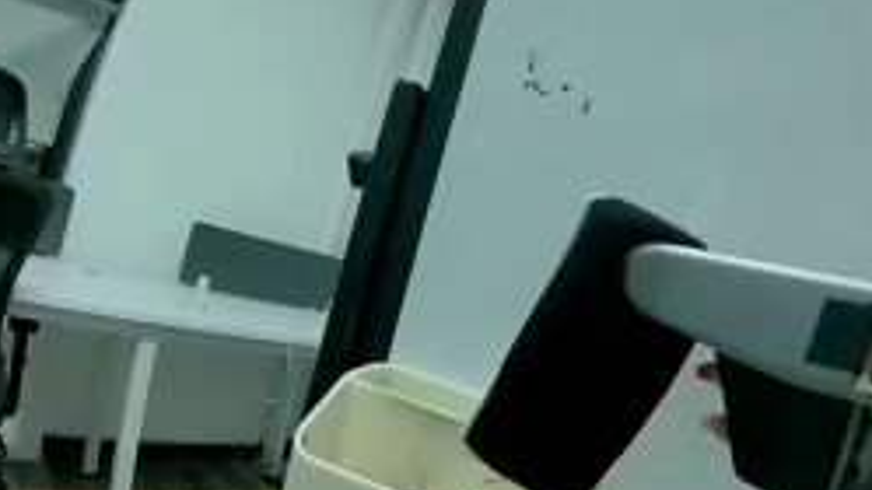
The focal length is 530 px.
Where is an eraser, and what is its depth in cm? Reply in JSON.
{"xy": [583, 362], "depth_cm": 18.2}
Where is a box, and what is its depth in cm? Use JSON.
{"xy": [372, 428], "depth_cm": 25.6}
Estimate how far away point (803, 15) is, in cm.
26.7
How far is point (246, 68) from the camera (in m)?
2.076
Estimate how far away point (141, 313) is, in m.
1.346
